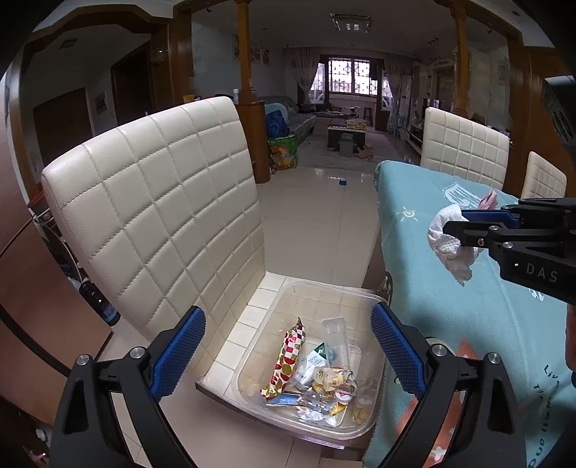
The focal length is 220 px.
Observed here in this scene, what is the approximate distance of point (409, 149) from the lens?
3505 millimetres

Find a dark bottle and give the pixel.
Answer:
[97,299]

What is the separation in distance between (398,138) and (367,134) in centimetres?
78.0

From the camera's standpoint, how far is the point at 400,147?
353.3cm

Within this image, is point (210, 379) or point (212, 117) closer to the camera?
point (212, 117)

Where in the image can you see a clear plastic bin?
(345,295)

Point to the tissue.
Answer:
(450, 248)

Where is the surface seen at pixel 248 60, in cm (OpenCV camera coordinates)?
(-37.6, -173.8, 152.7)

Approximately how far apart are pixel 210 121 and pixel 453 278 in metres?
0.457

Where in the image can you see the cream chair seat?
[244, 323]

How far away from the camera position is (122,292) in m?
0.213

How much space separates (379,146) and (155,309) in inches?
163.96

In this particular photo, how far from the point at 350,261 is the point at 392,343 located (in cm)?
129.1

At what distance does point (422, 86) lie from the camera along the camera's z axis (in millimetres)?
3022

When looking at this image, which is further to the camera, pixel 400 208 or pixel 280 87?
pixel 280 87

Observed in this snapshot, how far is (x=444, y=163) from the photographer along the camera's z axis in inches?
23.33

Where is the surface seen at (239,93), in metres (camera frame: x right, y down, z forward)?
(-0.470, -1.455, 1.736)

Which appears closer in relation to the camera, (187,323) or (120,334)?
(187,323)

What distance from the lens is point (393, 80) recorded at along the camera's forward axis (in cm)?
379.5

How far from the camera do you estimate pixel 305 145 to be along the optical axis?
3380 mm

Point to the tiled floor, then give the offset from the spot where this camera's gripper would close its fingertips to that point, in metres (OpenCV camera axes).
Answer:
[305,223], offset (0.131, -0.193, 1.527)

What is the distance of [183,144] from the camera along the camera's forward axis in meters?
0.297
